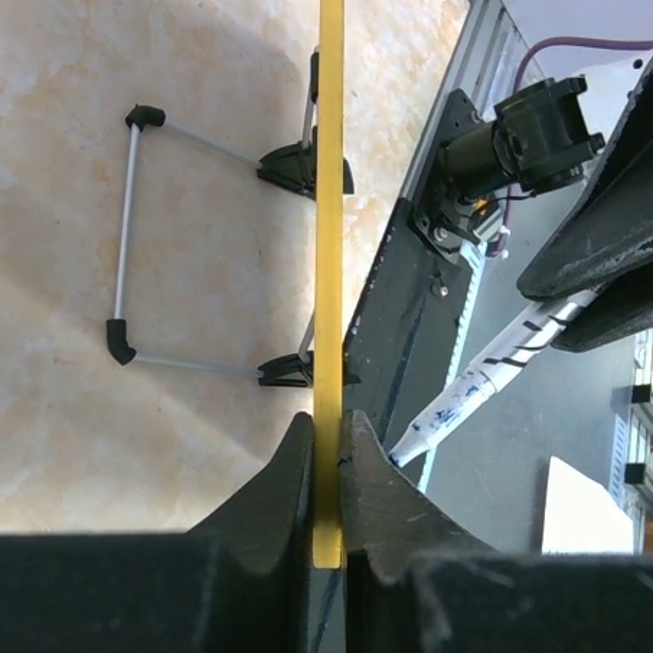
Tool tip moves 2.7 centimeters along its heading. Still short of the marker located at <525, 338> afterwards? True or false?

False.

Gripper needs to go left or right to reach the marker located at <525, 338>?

Right.

